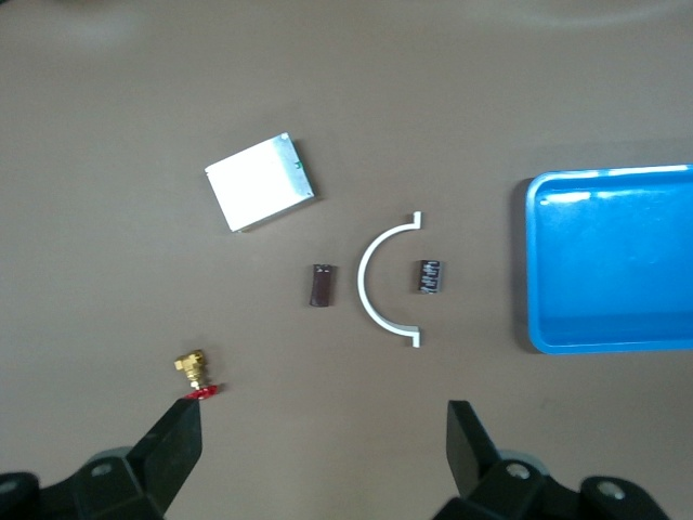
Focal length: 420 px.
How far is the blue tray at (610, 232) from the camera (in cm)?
60.0
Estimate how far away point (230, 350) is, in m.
0.658
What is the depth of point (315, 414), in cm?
66.0
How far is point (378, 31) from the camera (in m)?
0.619
